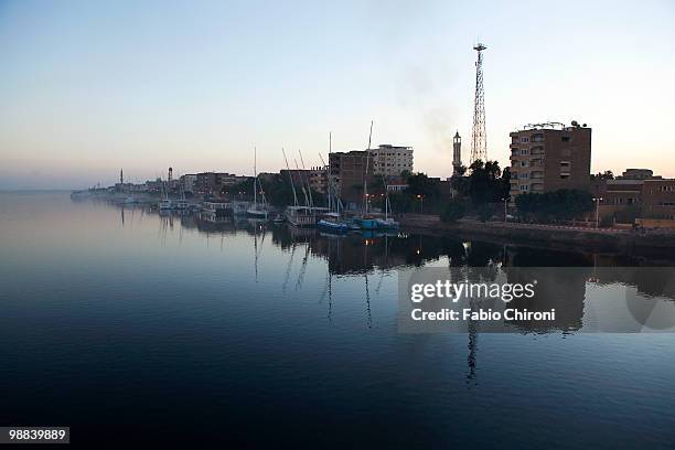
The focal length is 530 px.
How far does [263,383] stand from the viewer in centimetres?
2095

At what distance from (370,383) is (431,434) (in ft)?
14.1

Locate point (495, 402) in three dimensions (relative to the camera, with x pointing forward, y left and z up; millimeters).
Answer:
(19484, -5851, -6544)

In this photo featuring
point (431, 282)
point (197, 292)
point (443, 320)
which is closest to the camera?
point (443, 320)

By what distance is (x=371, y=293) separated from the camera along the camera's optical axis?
38.6 m

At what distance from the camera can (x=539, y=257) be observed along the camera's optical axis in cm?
5606

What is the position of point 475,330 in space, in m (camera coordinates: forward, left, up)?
(28.73, -7.55, -5.74)

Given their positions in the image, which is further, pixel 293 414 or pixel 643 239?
pixel 643 239

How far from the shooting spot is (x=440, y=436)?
1697cm

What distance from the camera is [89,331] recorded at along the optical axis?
2752 cm

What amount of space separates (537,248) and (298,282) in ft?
110

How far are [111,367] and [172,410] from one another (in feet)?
17.8

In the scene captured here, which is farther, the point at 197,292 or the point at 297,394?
the point at 197,292

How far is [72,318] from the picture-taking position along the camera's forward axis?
1188 inches

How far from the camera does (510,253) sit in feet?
199

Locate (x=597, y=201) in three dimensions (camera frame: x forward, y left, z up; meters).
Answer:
(69.62, -34.31, 3.13)

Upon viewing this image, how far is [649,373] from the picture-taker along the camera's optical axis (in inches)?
878

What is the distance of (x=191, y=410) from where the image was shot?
728 inches

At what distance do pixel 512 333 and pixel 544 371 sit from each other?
5555 mm

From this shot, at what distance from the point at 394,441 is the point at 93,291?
28.7 metres

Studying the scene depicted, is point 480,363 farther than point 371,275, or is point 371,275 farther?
point 371,275

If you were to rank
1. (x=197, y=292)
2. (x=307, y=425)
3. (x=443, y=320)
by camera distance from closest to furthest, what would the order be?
(x=307, y=425), (x=443, y=320), (x=197, y=292)

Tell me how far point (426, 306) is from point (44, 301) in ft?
82.7
